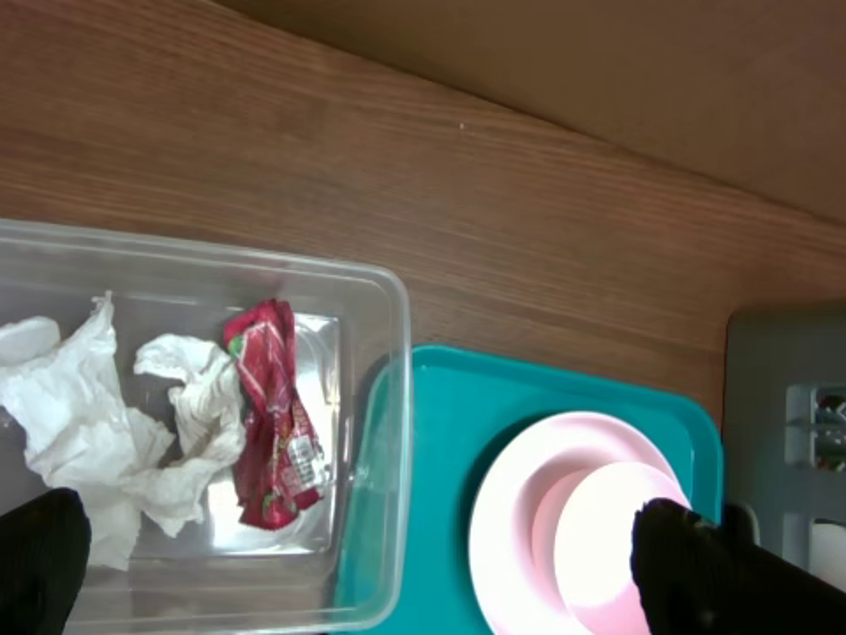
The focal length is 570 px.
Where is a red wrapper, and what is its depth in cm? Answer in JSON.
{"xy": [270, 415], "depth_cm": 35.1}
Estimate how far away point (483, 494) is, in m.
0.404
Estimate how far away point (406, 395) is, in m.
0.305
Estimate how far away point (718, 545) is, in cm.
7.5
